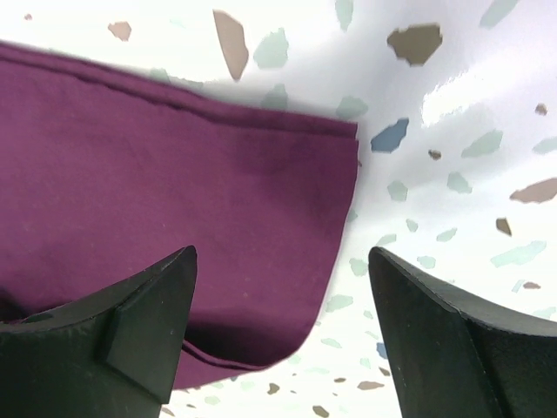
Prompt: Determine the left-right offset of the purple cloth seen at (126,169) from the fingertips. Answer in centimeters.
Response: Looks like 8.6cm to the left.

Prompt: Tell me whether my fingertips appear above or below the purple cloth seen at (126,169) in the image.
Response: The fingertips appear below the purple cloth seen at (126,169) in the image.

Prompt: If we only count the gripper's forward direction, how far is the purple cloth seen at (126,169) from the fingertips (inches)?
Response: 2.3in.

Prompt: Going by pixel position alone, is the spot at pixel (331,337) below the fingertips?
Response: Yes.

